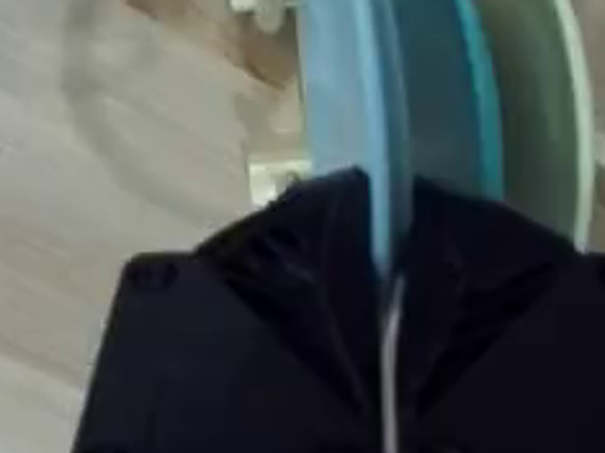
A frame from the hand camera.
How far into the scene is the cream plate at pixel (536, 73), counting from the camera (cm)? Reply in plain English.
The cream plate at pixel (536, 73) has a depth from the camera of 22.4 centimeters.
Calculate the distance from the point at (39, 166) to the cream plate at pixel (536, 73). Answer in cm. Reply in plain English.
The Euclidean distance from the point at (39, 166) to the cream plate at pixel (536, 73) measures 18.4 centimeters.
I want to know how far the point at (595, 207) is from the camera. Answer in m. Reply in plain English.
The depth of the point at (595, 207) is 0.346 meters.
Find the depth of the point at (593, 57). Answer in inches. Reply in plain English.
The point at (593, 57) sits 12.7 inches from the camera.
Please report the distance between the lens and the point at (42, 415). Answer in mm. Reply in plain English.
In camera coordinates, the point at (42, 415) has a depth of 371 millimeters.
